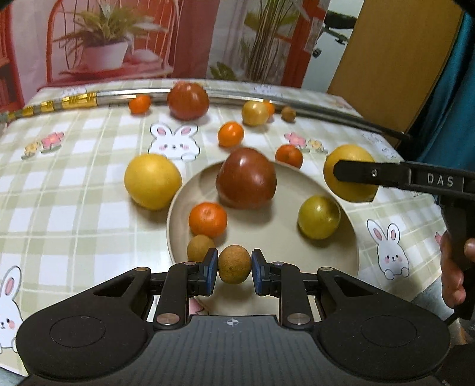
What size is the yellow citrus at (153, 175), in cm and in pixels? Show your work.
True size ≈ 5.2 cm
Edge pixels: (136, 204), (165, 157)
Size in the image = √((165 - 136)² + (204 - 157)²) = 55 px
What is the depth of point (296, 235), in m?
0.23
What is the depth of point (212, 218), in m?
0.19
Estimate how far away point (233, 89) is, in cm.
45.1
